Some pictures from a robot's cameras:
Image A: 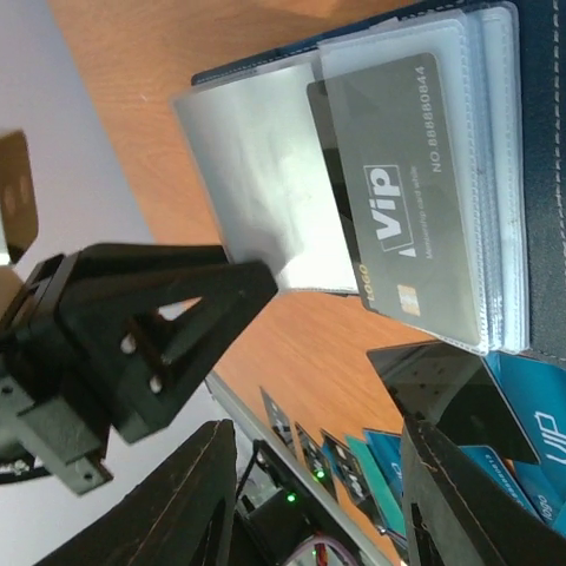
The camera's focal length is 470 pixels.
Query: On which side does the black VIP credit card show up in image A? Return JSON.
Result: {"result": "right"}
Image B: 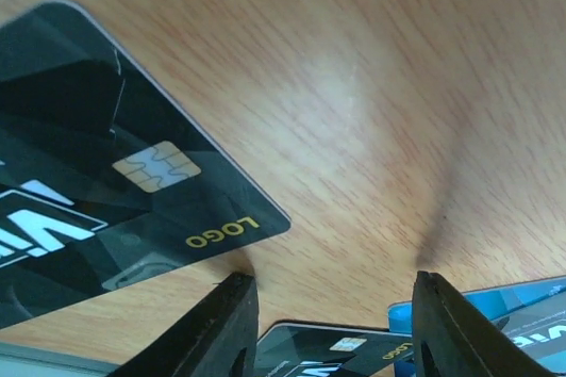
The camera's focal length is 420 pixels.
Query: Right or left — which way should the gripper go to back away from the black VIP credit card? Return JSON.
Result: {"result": "right"}
